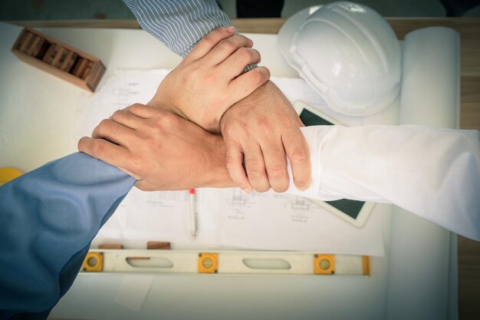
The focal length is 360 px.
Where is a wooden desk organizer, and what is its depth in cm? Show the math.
Position in the image: (58, 58)
Edges: (17, 39), (100, 78)
Apparent size = √((100 - 17)² + (78 - 39)²) = 92 px
True size ≈ 18.6 cm
Distance from the camera = focal length · true size / apparent size = 360 · 18.6 / 92 = 72.8 cm
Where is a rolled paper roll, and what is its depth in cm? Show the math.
Position in the image: (431, 78)
Edges: (429, 126), (432, 27)
Apparent size = √((432 - 429)² + (126 - 27)²) = 99 px
True size ≈ 17.8 cm
Distance from the camera = focal length · true size / apparent size = 360 · 17.8 / 99 = 64.7 cm
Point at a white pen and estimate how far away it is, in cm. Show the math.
Position in the image: (193, 212)
Edges: (192, 189), (194, 238)
Apparent size = √((194 - 192)² + (238 - 189)²) = 49 px
True size ≈ 9.3 cm
Distance from the camera = focal length · true size / apparent size = 360 · 9.3 / 49 = 68.3 cm
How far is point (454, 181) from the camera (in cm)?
42.5
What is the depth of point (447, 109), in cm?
62.4
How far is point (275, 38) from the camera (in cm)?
75.1
